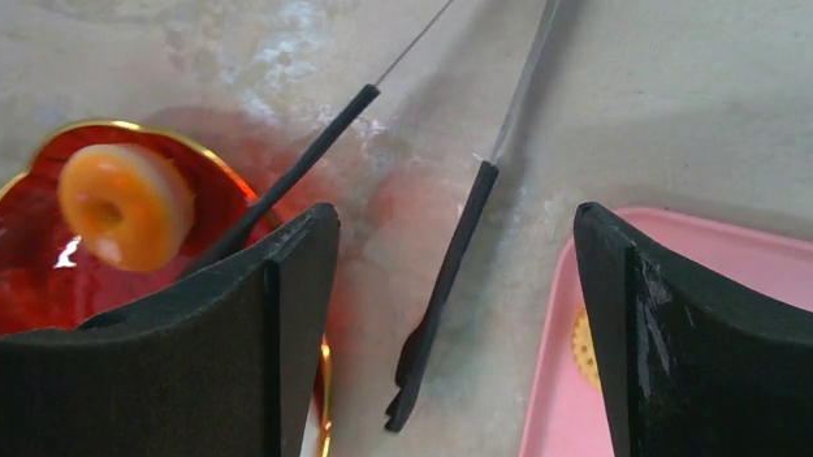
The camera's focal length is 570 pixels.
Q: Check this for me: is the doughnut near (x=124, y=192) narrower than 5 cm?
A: no
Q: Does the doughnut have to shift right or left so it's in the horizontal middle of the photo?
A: right
